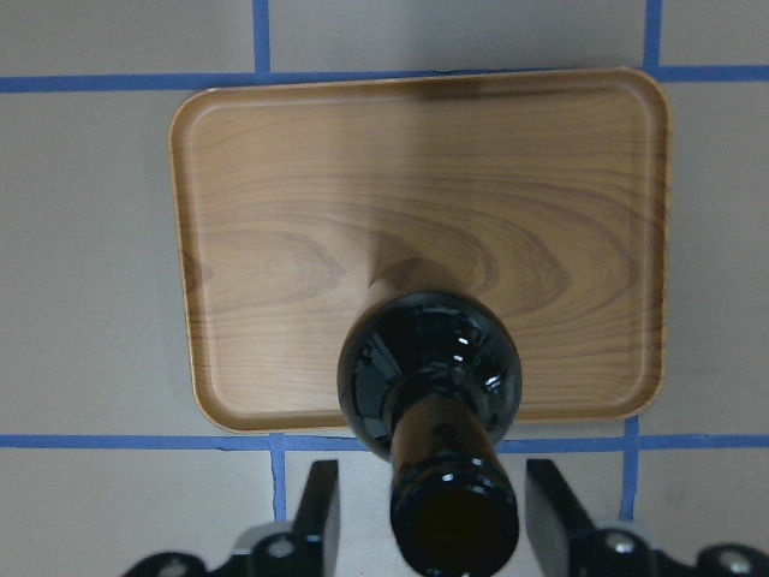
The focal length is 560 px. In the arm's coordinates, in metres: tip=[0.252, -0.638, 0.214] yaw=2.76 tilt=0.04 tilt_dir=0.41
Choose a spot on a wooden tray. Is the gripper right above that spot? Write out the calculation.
Wooden tray: pixel (362, 204)
Where the gripper would land: (430, 489)
Offset right in the picture ≈ -0.034 m
Offset up in the picture ≈ 0.085 m
Picture right, in the arm's axes = (cos(yaw), sin(yaw)) = (cos(2.76), sin(2.76)) = (-0.928, 0.372)
Picture up, in the arm's axes = (-sin(yaw), cos(yaw)) = (-0.372, -0.928)
Move = offset right * picture right + offset up * picture up = -0.034 * (-0.928, 0.372) + 0.085 * (-0.372, -0.928) = (0.000, -0.092) m
Target = tip + move = (0.252, -0.638) + (0.000, -0.092) = (0.252, -0.730) m
Distance to move = sqrt(0.000^2 + (-0.092)^2) = 0.092 m
Lined up (within 0.02 m)? 0.092 >= 0.02, so no
